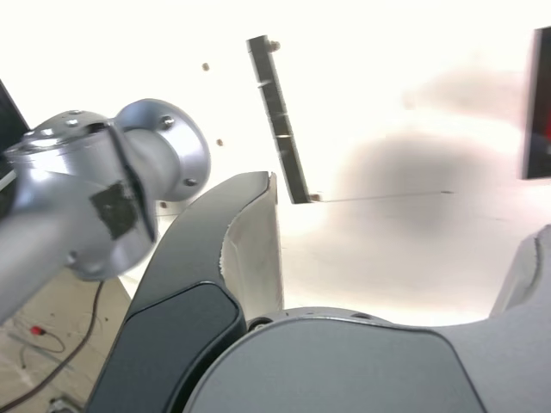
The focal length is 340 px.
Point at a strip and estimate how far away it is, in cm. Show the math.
Pixel: (281, 120)
Opposite edges: (256, 38), (300, 203)
Span in the image = √((300 − 256)² + (203 − 38)²) = 171 px
Real span ≈ 14.9 cm
Distance = focal length × real span / span in the image = 340 × 14.9 / 171 = 29.6 cm
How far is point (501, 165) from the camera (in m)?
0.257
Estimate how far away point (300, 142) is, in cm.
29.4
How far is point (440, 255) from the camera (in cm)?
31.3
